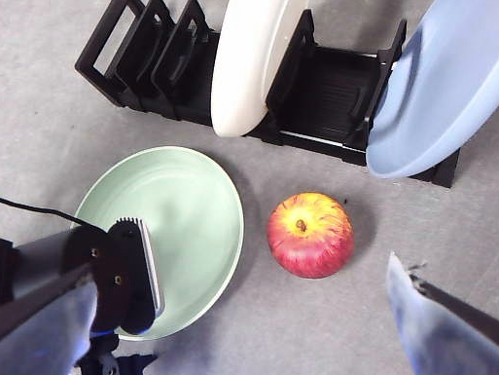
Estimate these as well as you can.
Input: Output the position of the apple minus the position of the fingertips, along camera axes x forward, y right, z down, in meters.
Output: 0.220, 0.052, 0.009
